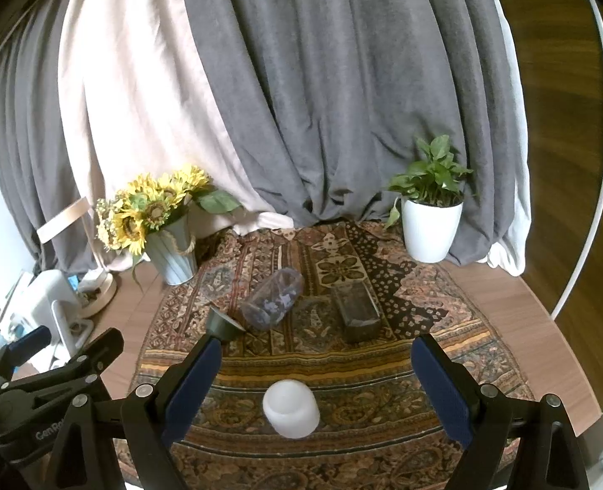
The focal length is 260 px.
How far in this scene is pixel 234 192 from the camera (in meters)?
0.618

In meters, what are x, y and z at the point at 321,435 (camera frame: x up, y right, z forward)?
(-0.238, 0.022, 0.260)

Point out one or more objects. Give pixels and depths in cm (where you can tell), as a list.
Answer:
- white cup (291, 409): 25.1 cm
- patterned rug (354, 471): 21.0 cm
- clear jar (272, 298)

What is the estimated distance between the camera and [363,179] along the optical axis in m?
0.543

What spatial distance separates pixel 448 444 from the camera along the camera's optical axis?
0.209 meters

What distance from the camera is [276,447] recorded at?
0.250 metres

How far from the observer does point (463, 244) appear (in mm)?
502

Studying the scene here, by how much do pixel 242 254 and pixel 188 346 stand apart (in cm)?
29.7

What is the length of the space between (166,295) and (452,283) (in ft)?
2.108

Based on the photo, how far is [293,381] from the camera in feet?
0.923

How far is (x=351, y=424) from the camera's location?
26.8 cm

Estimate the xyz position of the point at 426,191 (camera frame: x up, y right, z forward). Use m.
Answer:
(0.110, 0.247, 0.465)

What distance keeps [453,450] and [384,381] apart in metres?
0.146

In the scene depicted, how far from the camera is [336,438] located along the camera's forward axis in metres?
0.253

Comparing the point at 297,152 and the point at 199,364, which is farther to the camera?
the point at 297,152

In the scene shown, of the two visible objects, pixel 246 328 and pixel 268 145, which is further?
pixel 268 145

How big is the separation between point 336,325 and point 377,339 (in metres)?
0.077

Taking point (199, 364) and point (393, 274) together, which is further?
point (393, 274)
